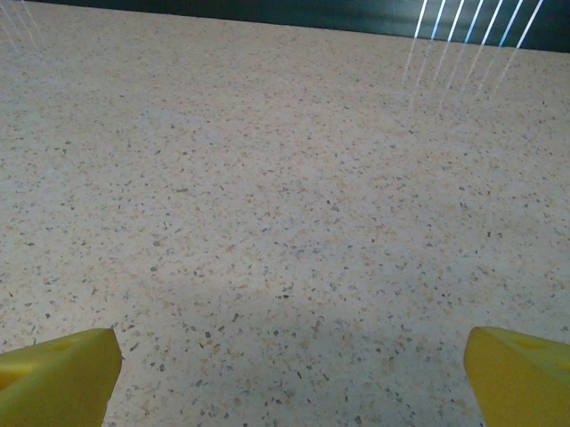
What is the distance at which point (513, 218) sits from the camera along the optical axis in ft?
0.724

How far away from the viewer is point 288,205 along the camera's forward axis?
225 mm

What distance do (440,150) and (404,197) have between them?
0.204 feet

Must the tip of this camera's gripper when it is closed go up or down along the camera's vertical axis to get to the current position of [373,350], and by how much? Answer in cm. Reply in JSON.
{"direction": "down", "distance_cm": 2.9}

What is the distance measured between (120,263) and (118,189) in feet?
0.201

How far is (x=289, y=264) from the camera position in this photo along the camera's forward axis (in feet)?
0.643

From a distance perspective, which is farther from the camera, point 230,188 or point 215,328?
point 230,188

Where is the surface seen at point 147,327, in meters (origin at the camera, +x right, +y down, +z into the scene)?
(-0.069, 0.055, 0.171)

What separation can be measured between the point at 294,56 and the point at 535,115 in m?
0.230

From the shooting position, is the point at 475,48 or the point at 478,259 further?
the point at 475,48

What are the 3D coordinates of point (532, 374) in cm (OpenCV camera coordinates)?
(5.0, 3.2, 7.0)

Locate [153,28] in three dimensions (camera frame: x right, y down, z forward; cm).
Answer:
(-15.4, -21.9, 40.1)

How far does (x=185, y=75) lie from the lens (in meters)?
0.332

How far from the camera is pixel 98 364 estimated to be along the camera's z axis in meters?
0.084

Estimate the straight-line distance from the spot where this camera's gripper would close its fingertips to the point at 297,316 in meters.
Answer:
0.085

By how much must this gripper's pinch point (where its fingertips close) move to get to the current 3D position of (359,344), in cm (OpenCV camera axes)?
(3.4, 2.7, 7.4)

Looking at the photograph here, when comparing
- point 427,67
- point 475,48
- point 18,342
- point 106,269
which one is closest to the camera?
point 18,342

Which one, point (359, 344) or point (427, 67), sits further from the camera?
point (427, 67)

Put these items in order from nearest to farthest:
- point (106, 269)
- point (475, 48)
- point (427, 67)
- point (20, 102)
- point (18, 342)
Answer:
point (18, 342) < point (106, 269) < point (20, 102) < point (427, 67) < point (475, 48)

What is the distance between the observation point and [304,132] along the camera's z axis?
276 millimetres

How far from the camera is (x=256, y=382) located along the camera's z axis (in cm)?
15.6

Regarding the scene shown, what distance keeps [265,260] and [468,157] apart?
17.5 centimetres

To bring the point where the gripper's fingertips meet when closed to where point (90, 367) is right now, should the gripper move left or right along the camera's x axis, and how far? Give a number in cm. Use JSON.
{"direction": "left", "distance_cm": 4.7}

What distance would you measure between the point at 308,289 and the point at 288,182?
0.270 feet

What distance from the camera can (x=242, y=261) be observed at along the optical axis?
197 mm

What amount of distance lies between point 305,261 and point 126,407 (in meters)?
0.109

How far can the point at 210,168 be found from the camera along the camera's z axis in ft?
0.810
